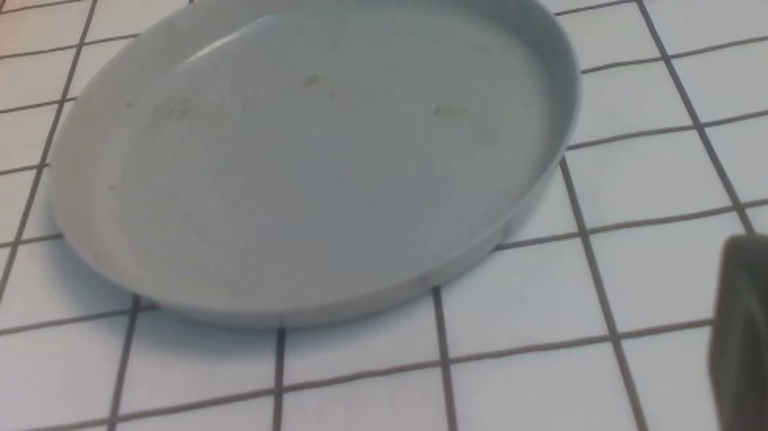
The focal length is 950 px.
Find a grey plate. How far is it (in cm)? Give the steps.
Pixel: (321, 139)
Edge pixels: (52, 196), (579, 90)
Size in pixels = √((579 − 52)² + (196 − 90)²) = 538 px
Physical size ≈ 19.4 cm
Distance from the camera = focal length × physical size ÷ size in pixels = 950 × 19.4 ÷ 538 = 34.3 cm
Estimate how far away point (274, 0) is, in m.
0.438
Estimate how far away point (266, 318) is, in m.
0.290
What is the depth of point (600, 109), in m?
0.359
